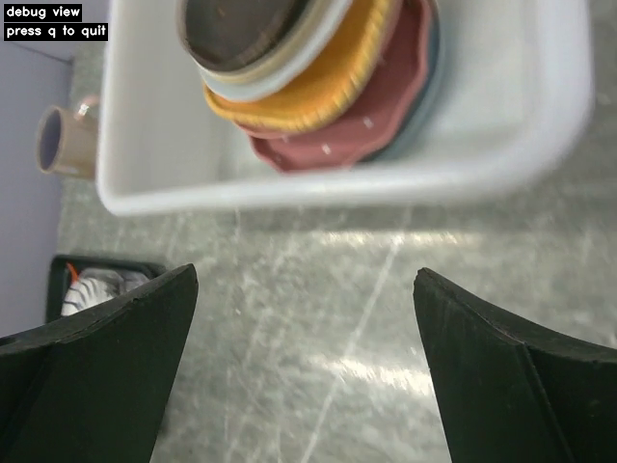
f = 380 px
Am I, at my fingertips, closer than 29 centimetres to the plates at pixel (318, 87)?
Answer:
Yes.
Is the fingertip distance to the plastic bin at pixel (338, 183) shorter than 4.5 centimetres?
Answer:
No.
